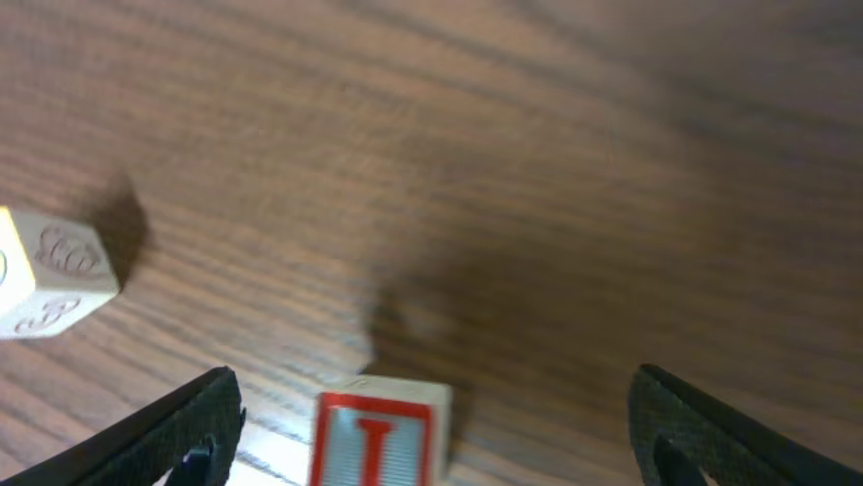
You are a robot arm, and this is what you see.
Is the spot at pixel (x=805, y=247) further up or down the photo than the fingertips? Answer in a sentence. In the photo, the spot at pixel (x=805, y=247) appears further up.
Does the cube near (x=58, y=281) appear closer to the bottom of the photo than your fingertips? No.
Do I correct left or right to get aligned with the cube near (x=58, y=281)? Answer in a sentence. Pretty sure it's left.
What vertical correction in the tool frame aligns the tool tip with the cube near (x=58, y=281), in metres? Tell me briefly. Looks like 0.005 metres up.
